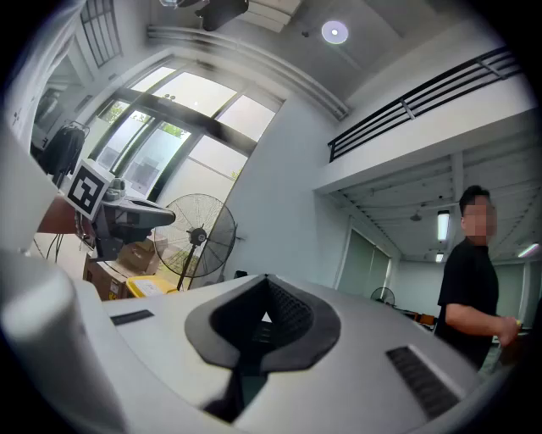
point (304, 164) depth from viewpoint:
212cm
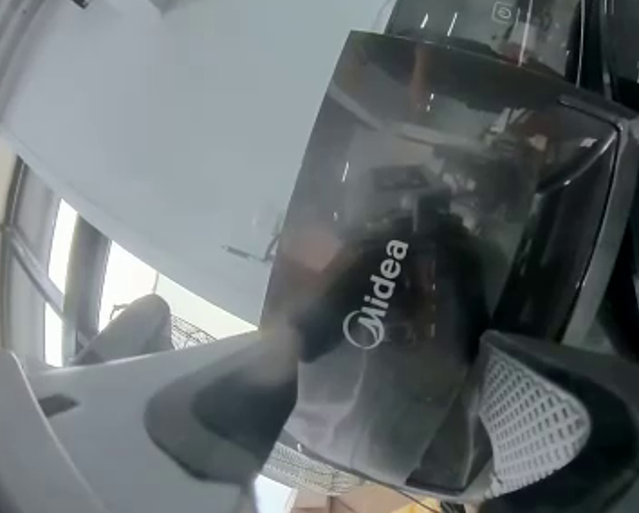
point (170, 89) depth from viewpoint:
111cm
